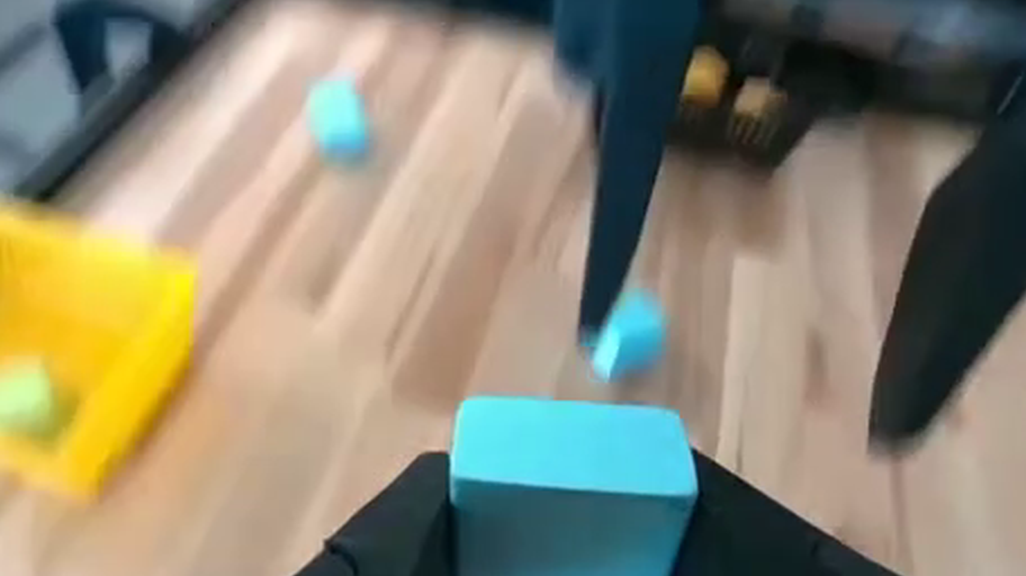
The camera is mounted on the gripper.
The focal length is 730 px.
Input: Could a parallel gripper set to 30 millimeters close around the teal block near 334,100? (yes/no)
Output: No.
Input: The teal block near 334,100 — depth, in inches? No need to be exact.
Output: ~20 inches.
